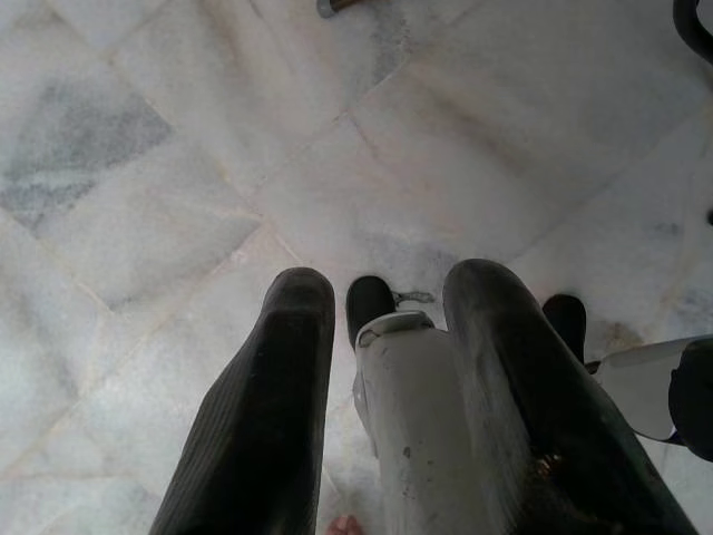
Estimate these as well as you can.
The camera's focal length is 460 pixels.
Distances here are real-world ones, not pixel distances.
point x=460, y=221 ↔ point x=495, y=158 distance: 10.1 centimetres
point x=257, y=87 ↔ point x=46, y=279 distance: 39.6 centimetres
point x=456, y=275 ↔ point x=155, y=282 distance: 61.3 centimetres
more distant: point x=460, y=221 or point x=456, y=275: point x=460, y=221
